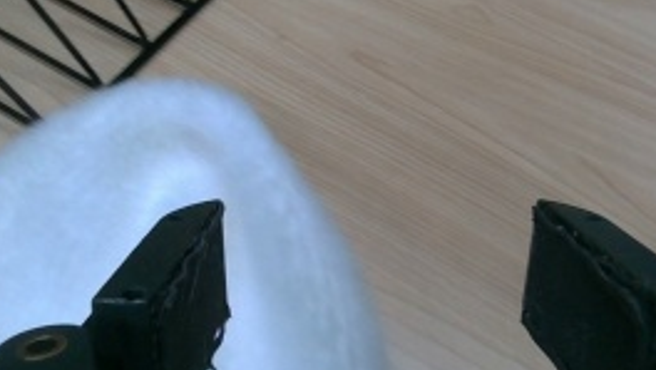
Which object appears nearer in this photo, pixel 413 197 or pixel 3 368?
pixel 3 368

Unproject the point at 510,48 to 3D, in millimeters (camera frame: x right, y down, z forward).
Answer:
(91, -68, 269)

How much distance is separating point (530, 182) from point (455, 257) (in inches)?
1.98

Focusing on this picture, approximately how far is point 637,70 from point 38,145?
26.9 cm

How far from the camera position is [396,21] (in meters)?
0.274

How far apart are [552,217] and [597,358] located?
0.025 metres

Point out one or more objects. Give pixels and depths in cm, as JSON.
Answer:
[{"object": "rack", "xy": [3, 6], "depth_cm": 26.9}, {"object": "beanie", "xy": [53, 244], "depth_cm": 18.6}]

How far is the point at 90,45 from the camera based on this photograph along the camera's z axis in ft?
0.848

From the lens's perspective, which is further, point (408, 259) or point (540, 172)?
point (540, 172)

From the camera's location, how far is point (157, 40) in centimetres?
25.8

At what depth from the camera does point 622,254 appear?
0.255ft

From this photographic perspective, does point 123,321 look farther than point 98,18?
No

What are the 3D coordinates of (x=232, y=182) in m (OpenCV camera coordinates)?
(-0.035, -0.001, 0.197)

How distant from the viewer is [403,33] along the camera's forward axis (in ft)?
0.887

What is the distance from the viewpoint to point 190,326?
3.13 inches

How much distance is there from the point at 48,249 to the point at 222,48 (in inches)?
4.89

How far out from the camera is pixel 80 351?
64 mm

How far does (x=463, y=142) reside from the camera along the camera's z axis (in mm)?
241
